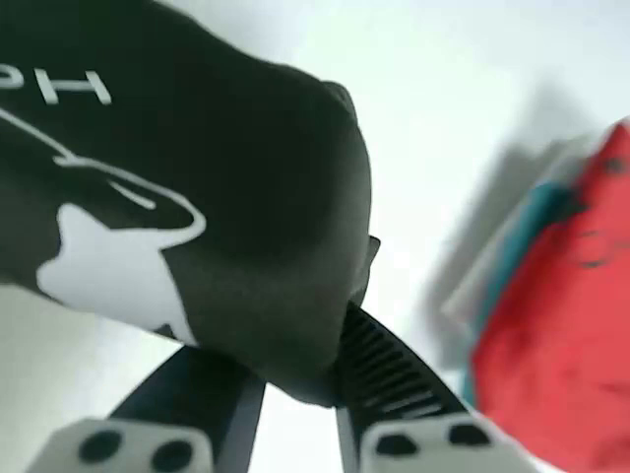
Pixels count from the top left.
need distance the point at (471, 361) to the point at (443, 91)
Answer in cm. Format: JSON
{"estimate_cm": 14.1}
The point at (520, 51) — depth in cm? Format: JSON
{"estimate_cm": 24.3}
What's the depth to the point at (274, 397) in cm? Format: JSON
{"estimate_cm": 24.1}
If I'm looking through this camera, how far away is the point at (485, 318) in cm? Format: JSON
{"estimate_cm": 22.6}
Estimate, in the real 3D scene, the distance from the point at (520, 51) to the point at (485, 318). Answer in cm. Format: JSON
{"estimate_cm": 14.6}
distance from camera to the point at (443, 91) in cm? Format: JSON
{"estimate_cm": 24.0}
